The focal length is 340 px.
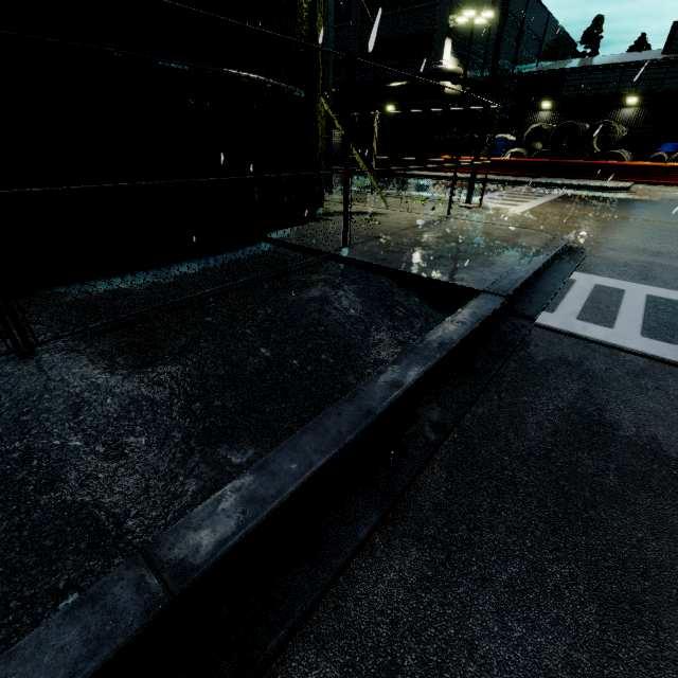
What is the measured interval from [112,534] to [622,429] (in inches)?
151

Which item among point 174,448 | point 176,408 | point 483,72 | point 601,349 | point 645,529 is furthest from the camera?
point 483,72

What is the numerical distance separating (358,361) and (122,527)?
8.56 ft

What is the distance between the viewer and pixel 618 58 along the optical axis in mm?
29000

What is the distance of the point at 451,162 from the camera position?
2784cm

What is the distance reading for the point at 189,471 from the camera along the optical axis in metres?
2.55

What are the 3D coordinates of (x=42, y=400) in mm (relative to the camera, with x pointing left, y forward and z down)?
(2463, 2820, 516)

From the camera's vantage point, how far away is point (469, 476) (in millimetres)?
2379

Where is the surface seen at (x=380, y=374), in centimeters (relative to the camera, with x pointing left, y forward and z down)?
(-36, 293, 31)

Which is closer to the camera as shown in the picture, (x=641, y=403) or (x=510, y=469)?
(x=510, y=469)

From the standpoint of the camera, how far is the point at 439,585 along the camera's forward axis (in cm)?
178

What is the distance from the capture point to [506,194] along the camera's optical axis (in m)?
17.2

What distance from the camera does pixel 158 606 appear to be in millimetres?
1438

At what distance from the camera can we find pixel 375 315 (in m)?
4.78

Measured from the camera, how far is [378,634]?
1.60 meters

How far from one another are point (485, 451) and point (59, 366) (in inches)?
154

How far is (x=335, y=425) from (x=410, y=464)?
0.59 m

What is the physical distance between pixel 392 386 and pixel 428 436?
0.48 m

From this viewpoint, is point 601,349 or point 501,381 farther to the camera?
point 601,349

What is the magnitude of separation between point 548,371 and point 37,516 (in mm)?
4357

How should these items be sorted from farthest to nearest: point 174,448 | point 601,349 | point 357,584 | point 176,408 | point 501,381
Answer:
point 601,349, point 501,381, point 176,408, point 174,448, point 357,584

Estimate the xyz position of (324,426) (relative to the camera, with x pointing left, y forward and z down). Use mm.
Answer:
(100, 2375, 612)

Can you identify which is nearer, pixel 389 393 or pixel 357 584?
pixel 357 584
